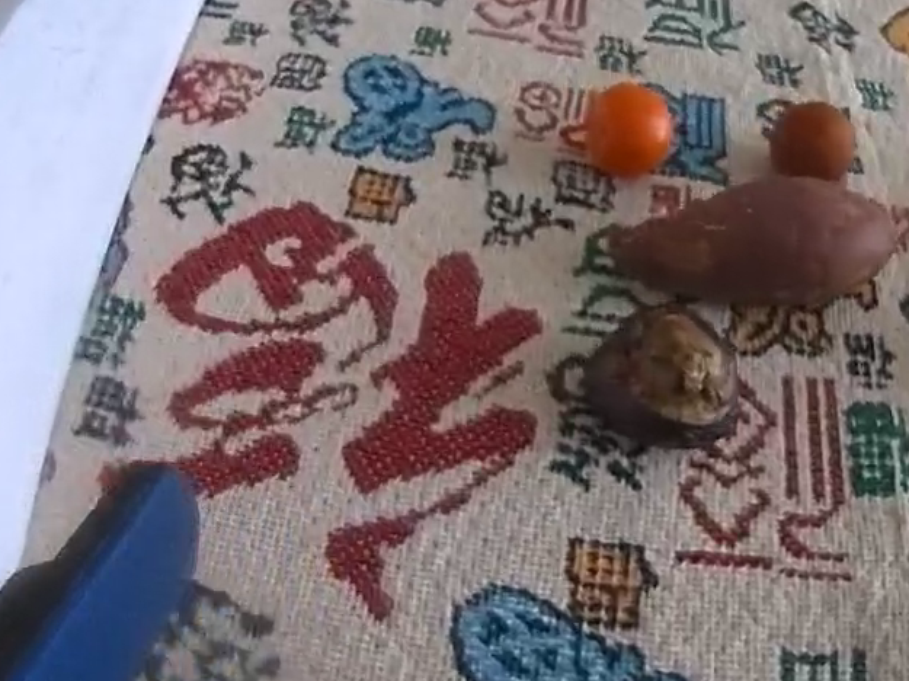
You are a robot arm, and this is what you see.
Prompt: Quick one: is the small orange @ column 627, row 128 under 2 centimetres wide?
Response: nope

Prompt: What's the sweet potato @ column 773, row 240's width?
Response: 3.8 centimetres

Prompt: Depth reading at the sweet potato @ column 773, row 240?
Response: 26.2 centimetres

Prompt: Quick question, how long is the sweet potato @ column 773, row 240?
Response: 9.0 centimetres

